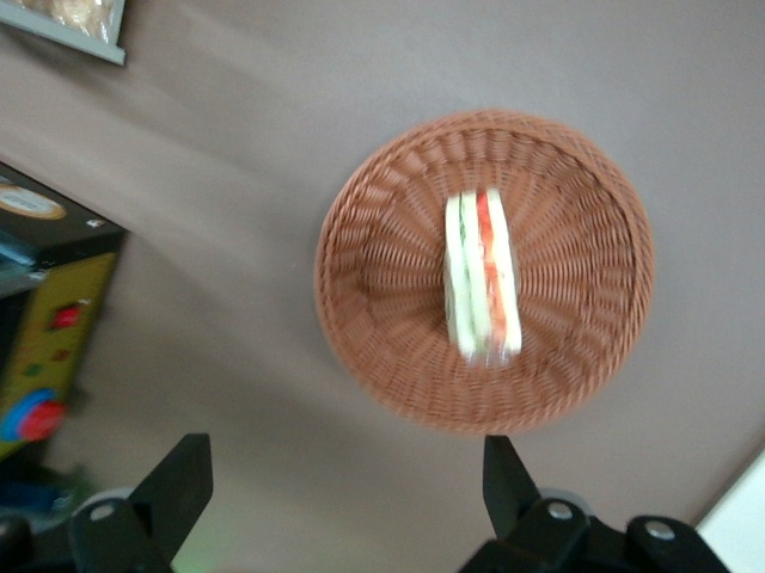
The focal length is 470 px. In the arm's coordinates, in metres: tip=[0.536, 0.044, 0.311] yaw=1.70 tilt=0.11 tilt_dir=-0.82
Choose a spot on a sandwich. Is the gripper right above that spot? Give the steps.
Sandwich: at (479, 275)
Going straight down, the gripper lands at: (399, 276)
Offset right in the picture: about 0.068 m
Offset up in the picture: about 0.017 m
Picture right, in the arm's axes = (cos(yaw), sin(yaw)) = (cos(1.70), sin(1.70)) = (-0.129, 0.992)
Picture up, in the arm's axes = (-sin(yaw), cos(yaw)) = (-0.992, -0.129)
Move = offset right * picture right + offset up * picture up = 0.068 * (-0.129, 0.992) + 0.017 * (-0.992, -0.129) = (-0.026, 0.065) m
New position = tip + move = (0.536, 0.044) + (-0.026, 0.065) = (0.510, 0.109) m
Length of the move = sqrt((-0.026)^2 + 0.065^2) = 0.070 m
Lined up (within 0.02 m)? 0.070 >= 0.02, so no
